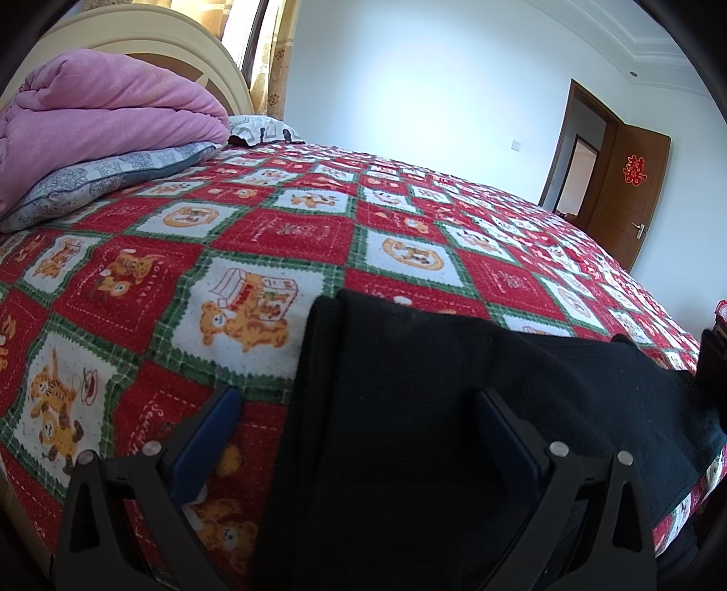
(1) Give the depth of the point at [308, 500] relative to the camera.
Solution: Maybe 69 millimeters.
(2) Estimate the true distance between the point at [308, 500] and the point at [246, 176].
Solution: My estimate is 442 millimeters.
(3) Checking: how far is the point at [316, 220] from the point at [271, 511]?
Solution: Just about 220 millimeters.
